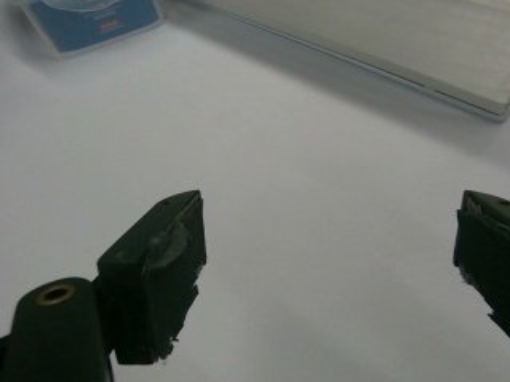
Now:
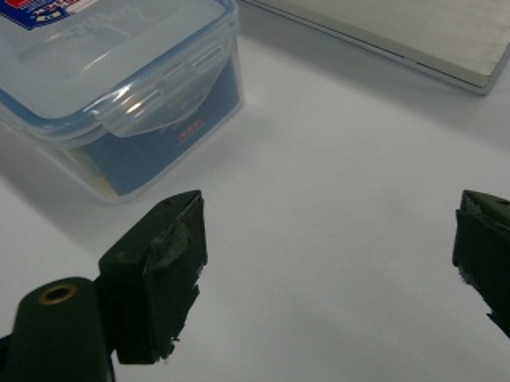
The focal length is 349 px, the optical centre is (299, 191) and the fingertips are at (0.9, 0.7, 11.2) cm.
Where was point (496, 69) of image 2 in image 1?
out of view
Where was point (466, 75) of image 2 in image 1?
[482, 103]
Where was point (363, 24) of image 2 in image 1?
[381, 53]
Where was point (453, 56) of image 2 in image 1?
[470, 85]
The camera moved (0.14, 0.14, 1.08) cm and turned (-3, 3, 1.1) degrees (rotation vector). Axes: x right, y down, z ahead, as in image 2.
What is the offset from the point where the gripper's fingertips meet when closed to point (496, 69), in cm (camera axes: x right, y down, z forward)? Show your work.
Same point in image 1: out of view, so can't triangulate
Estimated depth ≈ 24.0 cm
Right of the camera ≈ 13.7 cm
Down from the camera ≈ -8.5 cm
From the fingertips = (right, down, depth) − fingertips = (13.7, -8.5, 24.0) − (0.9, 0.7, 11.2) = (12.8, -9.2, 12.8) cm
Between the fingers? no
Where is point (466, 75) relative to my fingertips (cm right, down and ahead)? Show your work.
Same point in image 1: (482, 103)
Lens distortion: small
Without the rotation = (482, 103) rotated by (3, -3, -1.1) degrees = (460, 83)
Shift in y = 83 − 75 = 8 px, too small to triangulate
Estimated depth ≈ 23.9 cm
Right of the camera = (x − centre x) × depth ÷ focal length = (466 − 299) × 23.9 ÷ 349 = 11.4 cm
Down from the camera = (y − centre y) × depth ÷ focal length = (75 − 191) × 23.9 ÷ 349 = -7.9 cm
From the fingertips = (right, down, depth) − fingertips = (11.4, -7.9, 23.9) − (0.9, 0.7, 11.2) = (10.5, -8.6, 12.7) cm
Between the fingers? no
